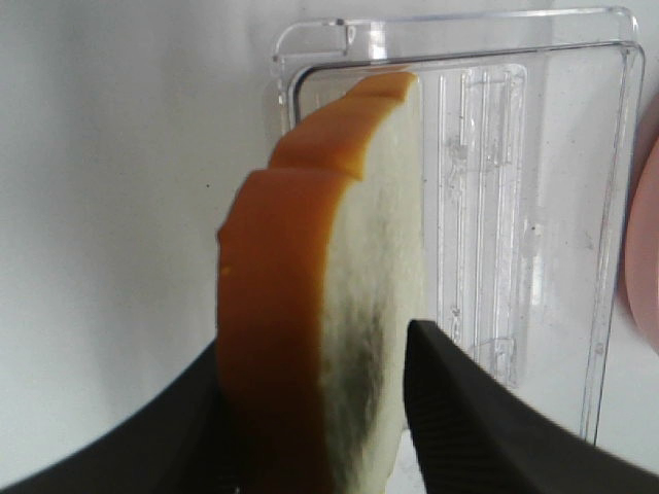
Q1. Which has the larger depth value, point (78, 270) or point (484, 98)? Tell me briefly.
A1. Point (484, 98), by depth.

Q2. Of point (288, 400) and point (437, 442), which is a longer way from the camera? Tell me briefly.
A2. Point (437, 442).

Q3. Report the depth value at point (439, 116). Give it in inches. Tell me briefly.
A3. Approximately 8.4 inches.

Q4. Identify whichever of point (549, 209) and point (540, 21) lies farther from the camera. Tell me briefly.
A4. It's point (549, 209).

Q5. Measure point (549, 209) to point (437, 442), straight line. Give it in inches. Tell me briefly.
A5. Just about 7.4 inches.

